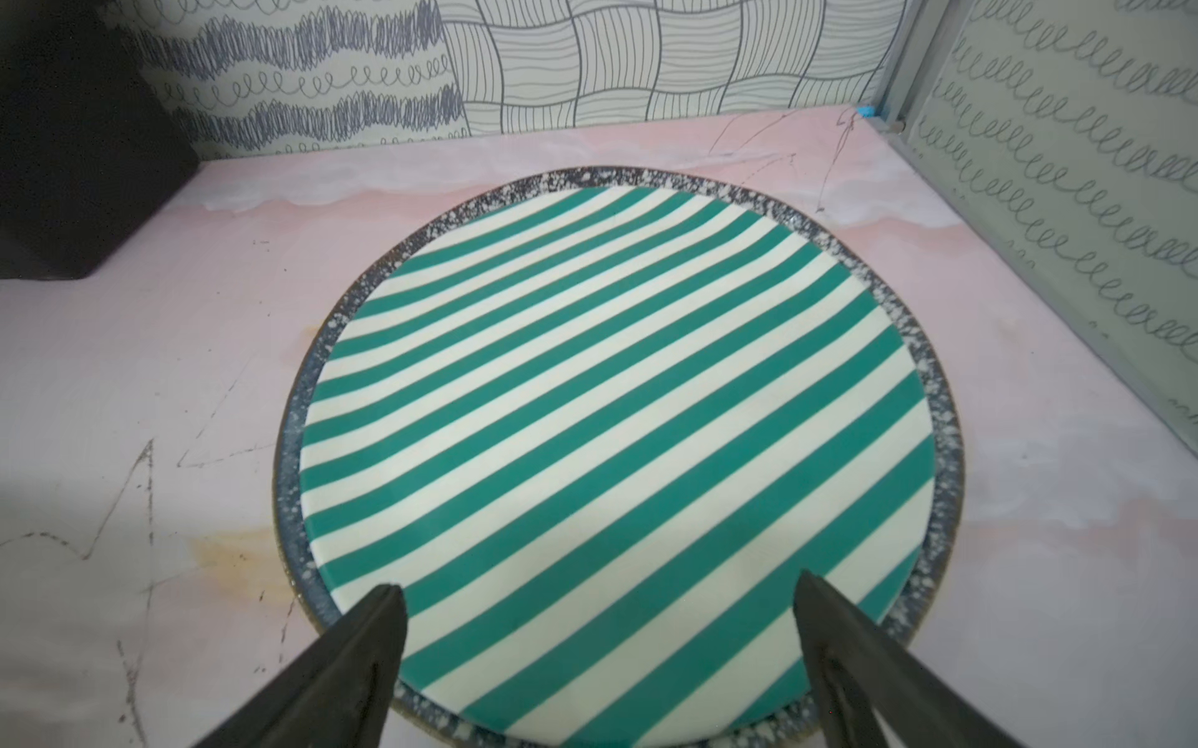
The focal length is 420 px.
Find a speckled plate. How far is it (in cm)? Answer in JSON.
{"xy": [621, 409], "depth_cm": 17.7}
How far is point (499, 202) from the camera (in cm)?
26.5
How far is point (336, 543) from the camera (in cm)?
14.4
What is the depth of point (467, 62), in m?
0.353
